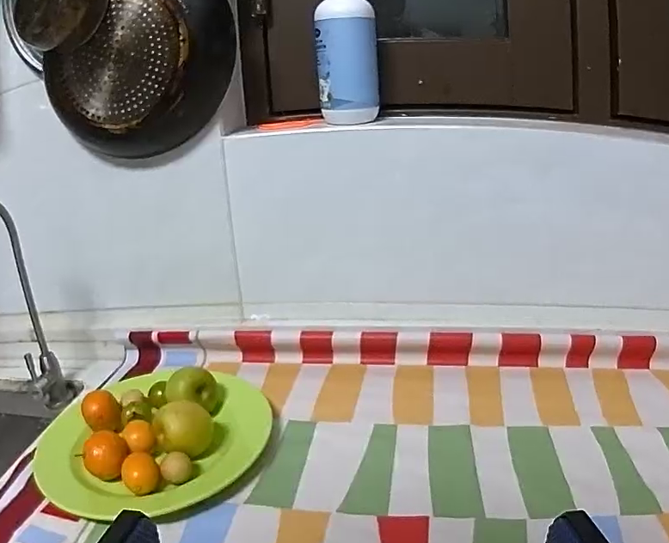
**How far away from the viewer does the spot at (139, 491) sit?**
It's roughly 0.359m from the lens.

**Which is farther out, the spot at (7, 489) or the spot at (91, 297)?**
The spot at (91, 297) is the more distant one.

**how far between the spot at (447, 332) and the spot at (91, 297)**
Roughly 0.432m.

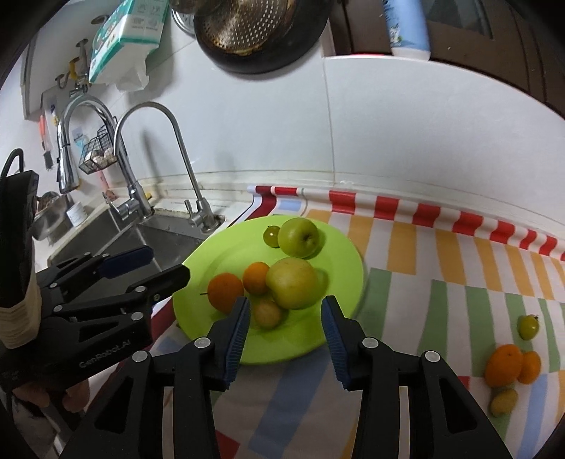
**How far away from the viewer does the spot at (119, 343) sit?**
It's roughly 0.074m from the lens.

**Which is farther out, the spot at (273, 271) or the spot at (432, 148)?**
The spot at (432, 148) is the more distant one.

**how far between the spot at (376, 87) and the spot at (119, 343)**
Roughly 0.357m.

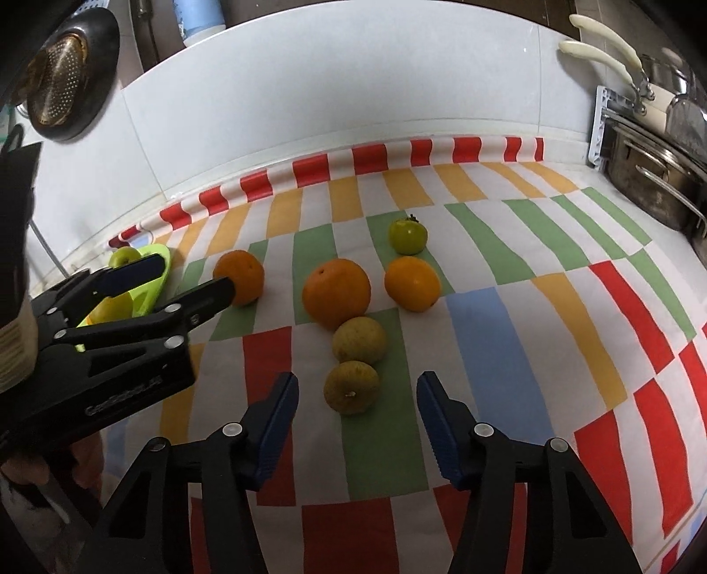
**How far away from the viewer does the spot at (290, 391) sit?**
It's roughly 0.099m from the lens.

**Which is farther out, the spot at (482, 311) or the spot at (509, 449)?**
The spot at (482, 311) is the more distant one.

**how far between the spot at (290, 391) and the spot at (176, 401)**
Roughly 0.113m.

